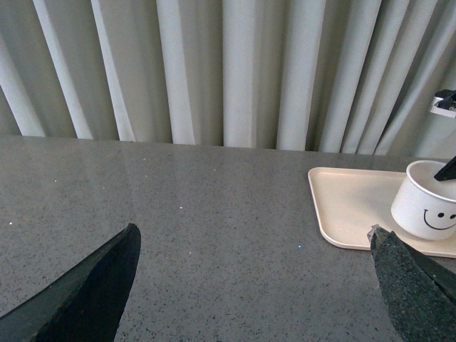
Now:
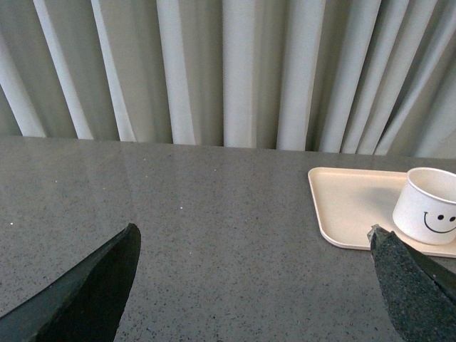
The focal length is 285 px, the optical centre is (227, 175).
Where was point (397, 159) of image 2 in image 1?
[397, 159]
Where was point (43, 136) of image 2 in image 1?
[43, 136]
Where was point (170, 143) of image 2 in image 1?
[170, 143]
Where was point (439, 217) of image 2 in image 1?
[439, 215]
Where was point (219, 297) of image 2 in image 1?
[218, 297]
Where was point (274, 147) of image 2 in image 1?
[274, 147]
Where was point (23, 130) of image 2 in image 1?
[23, 129]
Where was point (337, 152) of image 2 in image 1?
[337, 152]
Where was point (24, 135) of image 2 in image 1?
[23, 134]
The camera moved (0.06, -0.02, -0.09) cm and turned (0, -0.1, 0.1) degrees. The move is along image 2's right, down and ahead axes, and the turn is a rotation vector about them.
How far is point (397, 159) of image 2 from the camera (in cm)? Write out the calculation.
In image 1: (397, 159)
Lens distortion: small
Corrected for the turn = (397, 159) rotated by (0, 0.1, -0.1) degrees = (398, 159)
Shift in x = 398 − 397 = 1 px, too small to triangulate
Depth ≈ 65.8 cm
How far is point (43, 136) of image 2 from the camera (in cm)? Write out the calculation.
In image 1: (43, 136)
Lens distortion: small
Corrected for the turn = (43, 136) rotated by (0, 0.1, -0.1) degrees = (44, 136)
Shift in x = 44 − 43 = 1 px, too small to triangulate
Depth ≈ 74.9 cm
